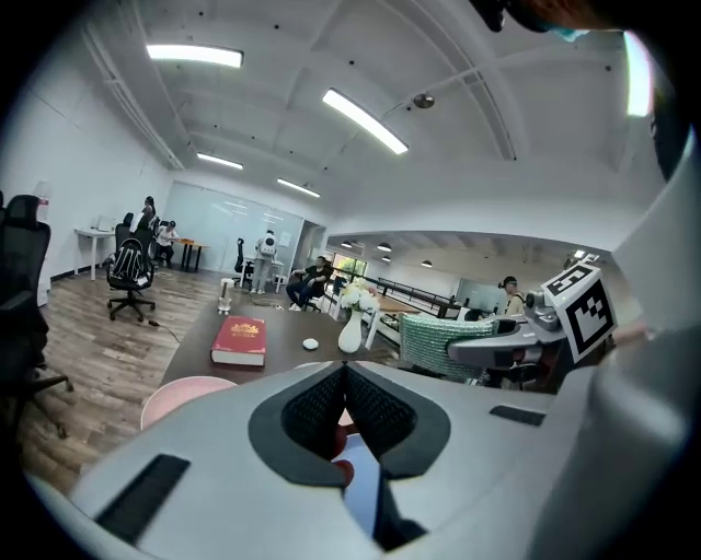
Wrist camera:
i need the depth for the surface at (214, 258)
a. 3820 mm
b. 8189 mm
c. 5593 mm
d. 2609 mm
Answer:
a.
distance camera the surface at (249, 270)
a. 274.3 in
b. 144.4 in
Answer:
b.
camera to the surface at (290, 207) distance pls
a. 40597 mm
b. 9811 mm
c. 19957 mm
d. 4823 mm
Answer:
d.
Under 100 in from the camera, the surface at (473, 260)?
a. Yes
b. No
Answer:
b.
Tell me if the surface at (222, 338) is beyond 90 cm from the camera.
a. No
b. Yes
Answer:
a.
